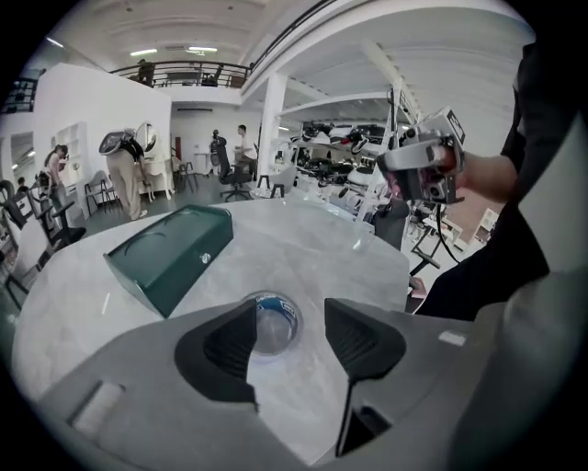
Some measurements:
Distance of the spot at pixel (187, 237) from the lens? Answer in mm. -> Around 244mm.
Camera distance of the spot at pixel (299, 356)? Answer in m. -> Approximately 0.17m.
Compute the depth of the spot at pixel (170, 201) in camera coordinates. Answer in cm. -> Close to 214cm.
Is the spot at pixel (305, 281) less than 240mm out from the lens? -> no
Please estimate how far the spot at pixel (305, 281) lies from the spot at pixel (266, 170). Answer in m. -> That's roughly 2.61m.
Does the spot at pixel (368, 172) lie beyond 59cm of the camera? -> yes
